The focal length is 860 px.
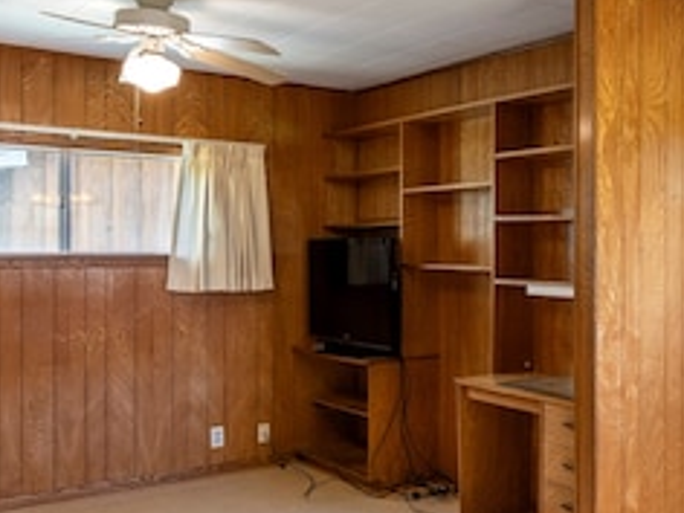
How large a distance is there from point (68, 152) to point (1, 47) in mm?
640

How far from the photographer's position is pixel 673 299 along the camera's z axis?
11.3 ft

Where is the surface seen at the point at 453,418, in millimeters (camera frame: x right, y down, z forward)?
(718, 1019, 5388)

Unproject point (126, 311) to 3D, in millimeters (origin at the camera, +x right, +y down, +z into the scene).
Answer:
(-1226, 338, 5661)

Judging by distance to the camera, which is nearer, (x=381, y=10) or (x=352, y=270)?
(x=381, y=10)

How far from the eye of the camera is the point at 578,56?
3272 millimetres

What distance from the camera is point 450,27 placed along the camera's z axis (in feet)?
14.3

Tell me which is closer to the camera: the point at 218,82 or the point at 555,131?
the point at 555,131

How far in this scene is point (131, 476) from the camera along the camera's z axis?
5.66 metres

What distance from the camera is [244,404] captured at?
597 cm

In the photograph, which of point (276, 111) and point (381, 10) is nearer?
point (381, 10)

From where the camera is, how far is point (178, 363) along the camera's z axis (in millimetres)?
5779

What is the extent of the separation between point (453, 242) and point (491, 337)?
0.88 metres

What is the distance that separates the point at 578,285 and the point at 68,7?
2.74 metres

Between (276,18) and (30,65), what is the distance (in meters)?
1.70

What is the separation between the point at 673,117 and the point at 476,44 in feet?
5.00

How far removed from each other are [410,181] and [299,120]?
113cm

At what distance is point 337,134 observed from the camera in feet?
20.4

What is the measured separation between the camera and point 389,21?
433 cm

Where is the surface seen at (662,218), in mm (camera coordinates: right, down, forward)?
(1328, -160, 3399)

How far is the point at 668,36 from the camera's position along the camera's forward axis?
343 cm
